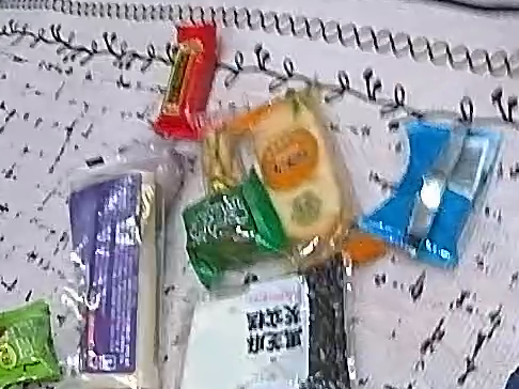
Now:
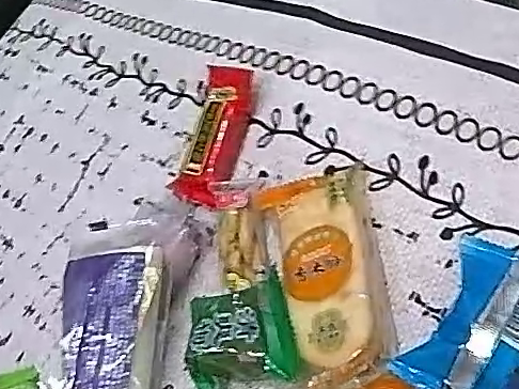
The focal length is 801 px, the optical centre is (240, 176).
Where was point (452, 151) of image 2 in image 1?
[390, 62]
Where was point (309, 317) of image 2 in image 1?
[288, 202]
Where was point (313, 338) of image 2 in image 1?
[293, 216]
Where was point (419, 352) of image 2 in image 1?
[382, 209]
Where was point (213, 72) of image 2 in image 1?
[179, 31]
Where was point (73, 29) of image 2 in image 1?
[43, 22]
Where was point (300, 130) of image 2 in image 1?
[261, 66]
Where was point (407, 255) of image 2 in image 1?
[363, 147]
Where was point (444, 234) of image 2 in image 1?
[391, 125]
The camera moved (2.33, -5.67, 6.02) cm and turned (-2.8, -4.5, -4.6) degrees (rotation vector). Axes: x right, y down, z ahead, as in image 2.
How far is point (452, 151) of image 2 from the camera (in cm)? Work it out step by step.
Match in image 1: (390, 62)
Lens distortion: small
Without the rotation = (390, 62) rotated by (2.8, 4.5, 4.6) degrees = (468, 35)
Parallax in y = 35 - 151 = -116 px
Pixels from centre = 35 - 176 = -141 px
Depth = (focal length * move down - pixels from centre * move ahead) / parallax = (801 * (-5.67) - (-141) * 6.02) / (-116) = (-4541.67 - (-848.82)) / (-116) = -3692.85 / (-116) = 31.8 cm
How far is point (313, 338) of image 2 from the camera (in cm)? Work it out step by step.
Match in image 1: (293, 216)
Lens distortion: small
Without the rotation = (293, 216) rotated by (2.8, 4.5, 4.6) degrees = (355, 184)
Parallax in y = 184 - 338 = -154 px
Pixels from centre = 184 - 176 = 8 px
Depth = (focal length * move down - pixels from centre * move ahead) / parallax = (801 * (-5.67) - 8 * 6.02) / (-154) = (-4541.67 - 48.16) / (-154) = -4589.83 / (-154) = 29.8 cm
